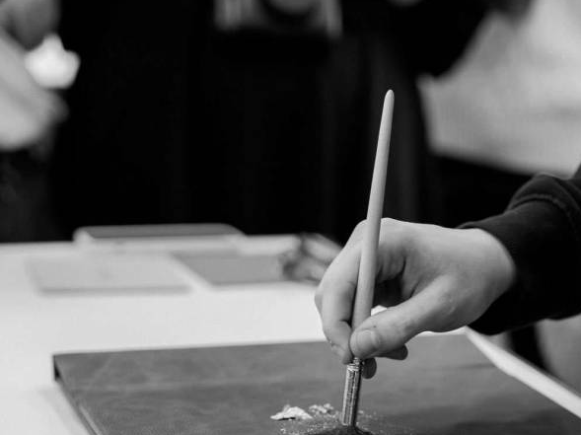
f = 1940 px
How far should the jaws open to grab the wooden brush handle? [metres]
Answer:
0.007m
